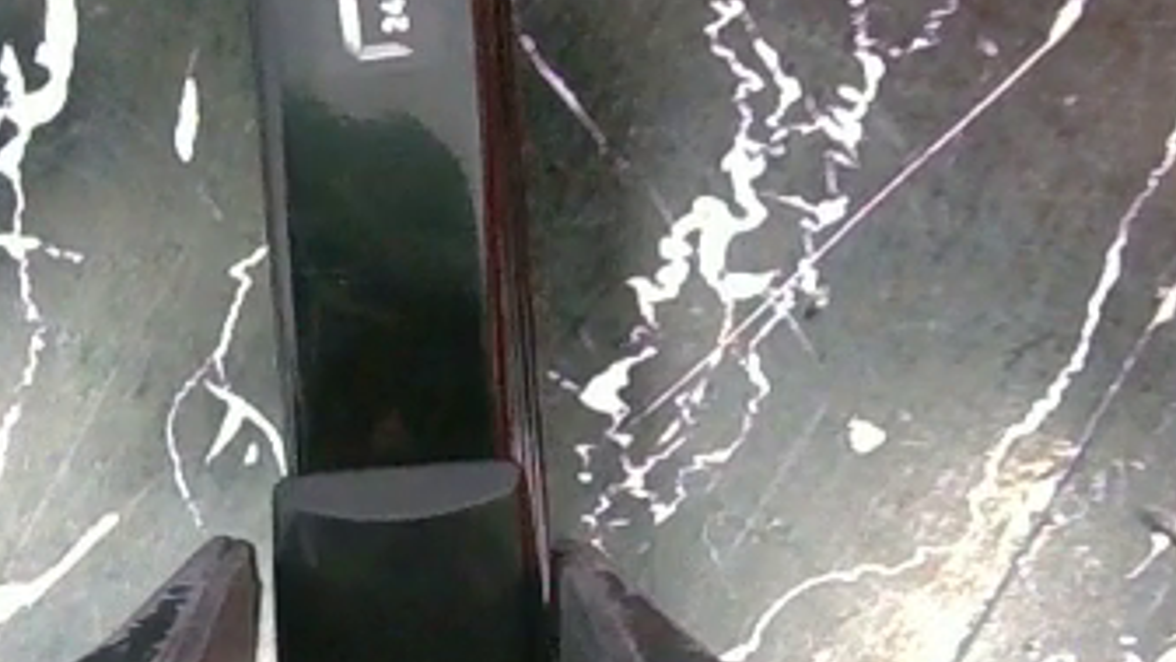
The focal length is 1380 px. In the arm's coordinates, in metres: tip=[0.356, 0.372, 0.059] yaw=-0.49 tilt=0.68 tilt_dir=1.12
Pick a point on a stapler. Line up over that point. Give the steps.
Stapler: at (383, 176)
Spot straight below the gripper: (406, 578)
Offset right in the image ≈ -0.002 m
Offset up in the image ≈ 0.043 m
Image right, in the arm's axes = (cos(yaw), sin(yaw)) = (cos(-0.49), sin(-0.49)) = (0.882, -0.471)
Image up, in the arm's axes = (-sin(yaw), cos(yaw)) = (0.471, 0.882)
Move = offset right × image right + offset up × image up = -0.002 × (0.882, -0.471) + 0.043 × (0.471, 0.882) = (0.018, 0.039) m
Target = tip + move = (0.356, 0.372) + (0.018, 0.039) = (0.374, 0.411) m
Distance to move = √(0.018² + 0.039²) = 0.043 m
Lined up before moving (within 0.02 m)? 0.043 ≥ 0.02, so no
